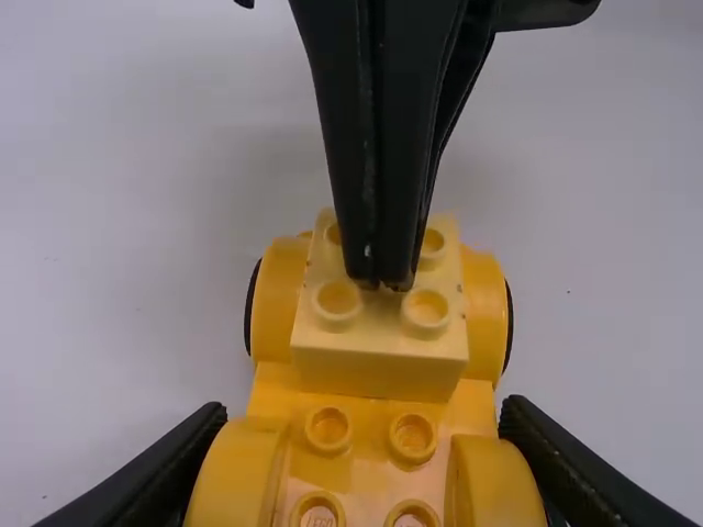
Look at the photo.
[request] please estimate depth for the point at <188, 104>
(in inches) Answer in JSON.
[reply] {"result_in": 7.7}
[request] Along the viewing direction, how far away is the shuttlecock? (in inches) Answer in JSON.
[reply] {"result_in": null}
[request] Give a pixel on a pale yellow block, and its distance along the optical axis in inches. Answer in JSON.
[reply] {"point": [379, 349], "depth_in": 3.0}
